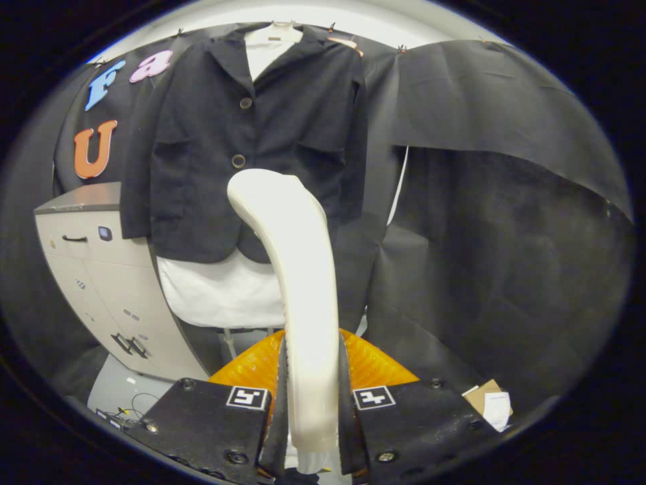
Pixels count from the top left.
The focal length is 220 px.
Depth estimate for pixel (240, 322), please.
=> 39.6cm
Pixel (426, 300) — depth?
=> 79.2cm
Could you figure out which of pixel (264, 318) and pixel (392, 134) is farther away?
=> Pixel (392, 134)
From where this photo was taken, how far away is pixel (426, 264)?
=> 80.7cm
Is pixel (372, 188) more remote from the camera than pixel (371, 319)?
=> No
